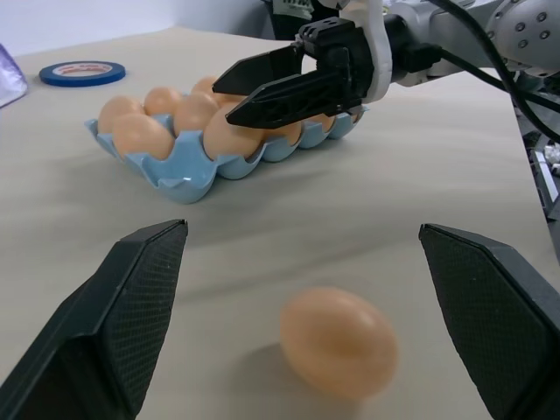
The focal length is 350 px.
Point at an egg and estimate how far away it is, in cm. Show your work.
Pixel: (339, 341)
Edges: (294, 298), (384, 388)
Apparent size = √((384 - 294)² + (388 - 298)²) = 127 px
Real size ≈ 4.8 cm
Distance = focal length · real size / apparent size = 350 · 4.8 / 127 = 13.2 cm
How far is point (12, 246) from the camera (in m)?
0.203
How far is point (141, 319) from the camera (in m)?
0.070
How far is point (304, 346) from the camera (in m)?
0.130
